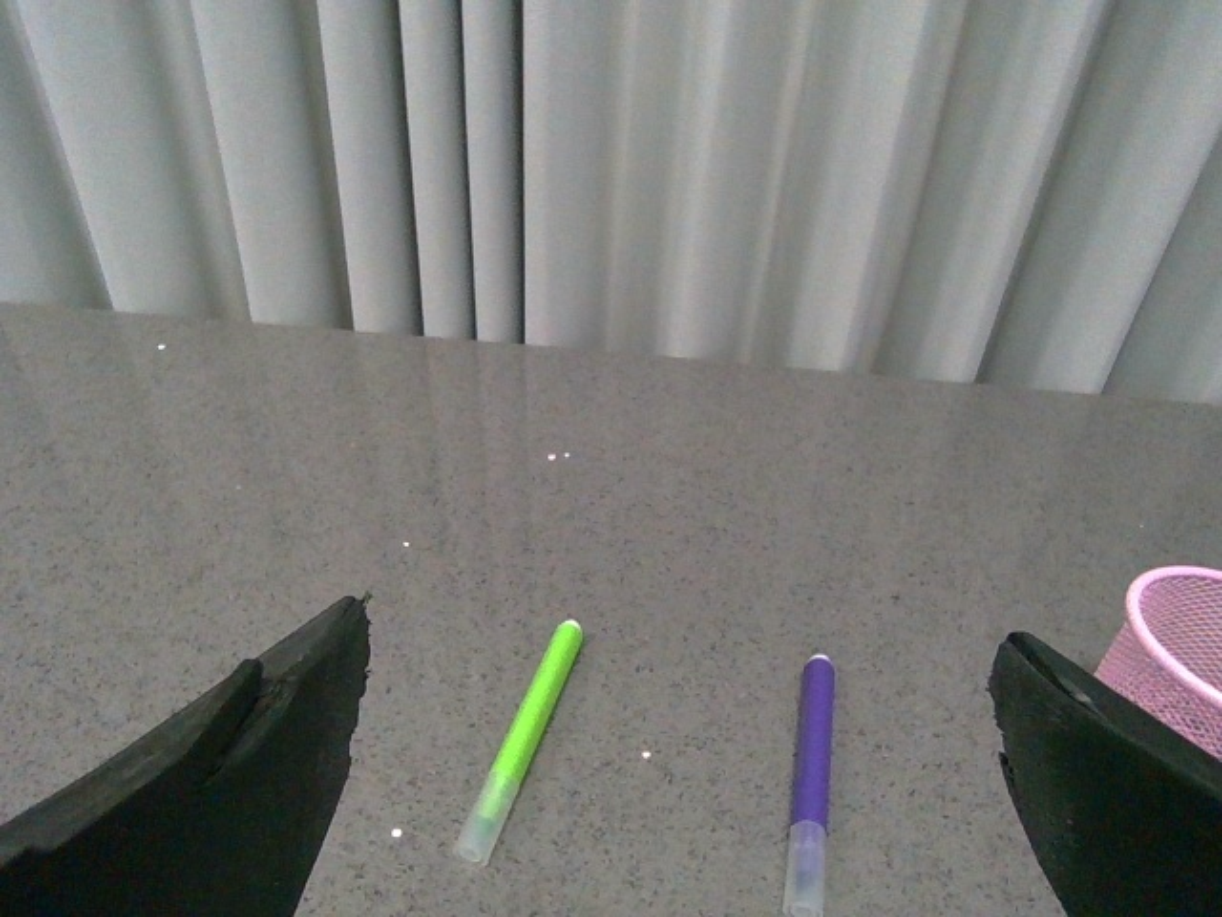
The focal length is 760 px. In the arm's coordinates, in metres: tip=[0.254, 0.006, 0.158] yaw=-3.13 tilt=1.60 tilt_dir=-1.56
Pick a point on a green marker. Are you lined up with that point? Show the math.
Green marker: pixel (506, 774)
Spot straight below the gripper: below the image
Gap right in the image ≈ -0.049 m
Gap up in the image ≈ 0.150 m
Image right, in the arm's axes = (cos(yaw), sin(yaw)) = (cos(-3.13), sin(-3.13)) = (-1.000, -0.012)
Image up, in the arm's axes = (-sin(yaw), cos(yaw)) = (0.012, -1.000)
Move = gap right × image right + gap up × image up = -0.049 × (-1.000, -0.012) + 0.150 × (0.012, -1.000) = (0.051, -0.149) m
New position = tip + move = (0.254, 0.006) + (0.051, -0.149) = (0.305, -0.143) m
Distance to move = √(0.051² + (-0.149)²) = 0.157 m
Lined up (within 0.02 m)? 0.157 ≥ 0.02, so no
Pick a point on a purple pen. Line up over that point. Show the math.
Purple pen: pixel (812, 772)
Spot straight below the gripper: below the image
Gap right in the image ≈ 0.086 m
Gap up in the image ≈ 0.153 m
Image right, in the arm's axes = (cos(yaw), sin(yaw)) = (cos(-3.13), sin(-3.13)) = (-1.000, -0.012)
Image up, in the arm's axes = (-sin(yaw), cos(yaw)) = (0.012, -1.000)
Move = gap right × image right + gap up × image up = 0.086 × (-1.000, -0.012) + 0.153 × (0.012, -1.000) = (-0.084, -0.154) m
New position = tip + move = (0.254, 0.006) + (-0.084, -0.154) = (0.170, -0.148) m
Distance to move = √((-0.084)² + (-0.154)²) = 0.175 m
Already lined up (within 0.02 m)? 0.175 ≥ 0.02, so no
